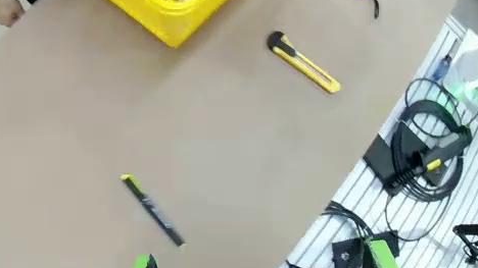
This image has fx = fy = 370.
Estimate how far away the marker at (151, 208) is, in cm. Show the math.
Actual size ≈ 13.0 cm
Opposite edges: (123, 174), (181, 244)
Size in pixels = sqrt((181 - 123)^2 + (244 - 174)^2) = 91 px
Depth = focal length * actual size / size in pixels = 370 * 13.0 / 91 = 52.9 cm
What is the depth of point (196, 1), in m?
0.385
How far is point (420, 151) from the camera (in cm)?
75.3
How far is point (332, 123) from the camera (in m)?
0.588
